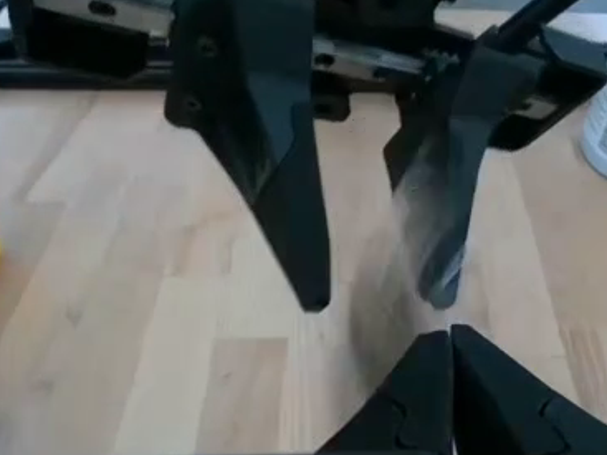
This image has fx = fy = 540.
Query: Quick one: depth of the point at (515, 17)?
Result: ~0.482 meters
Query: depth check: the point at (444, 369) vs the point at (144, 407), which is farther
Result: The point at (144, 407)
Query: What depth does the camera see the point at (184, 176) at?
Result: ~0.481 meters
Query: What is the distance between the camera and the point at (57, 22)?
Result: ~0.166 meters
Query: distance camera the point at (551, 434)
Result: ~0.058 meters
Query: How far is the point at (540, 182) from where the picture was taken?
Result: ~0.441 meters
